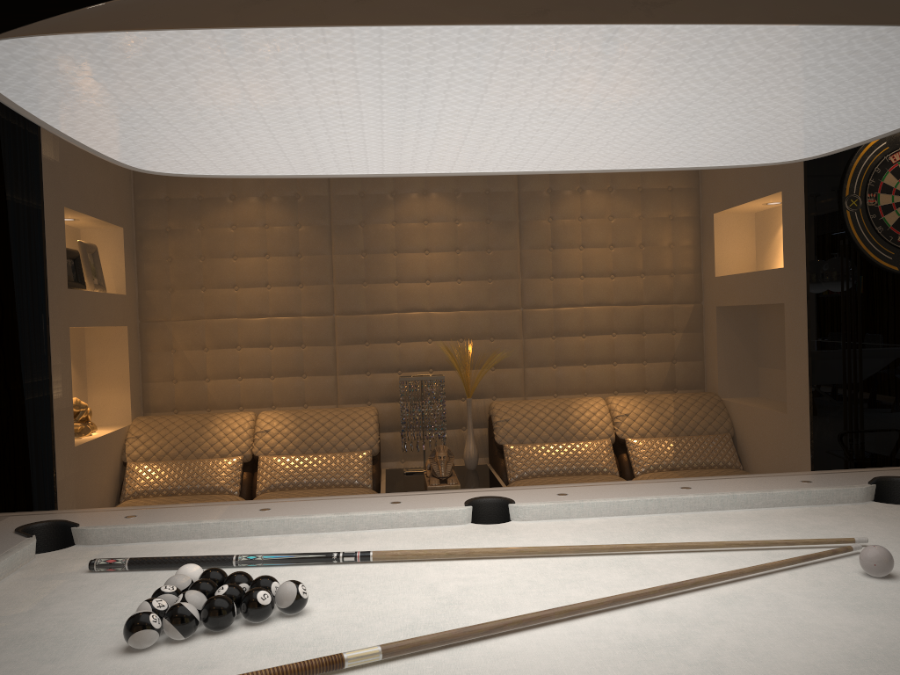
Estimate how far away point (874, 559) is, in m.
1.40
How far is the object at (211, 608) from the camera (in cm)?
137.1
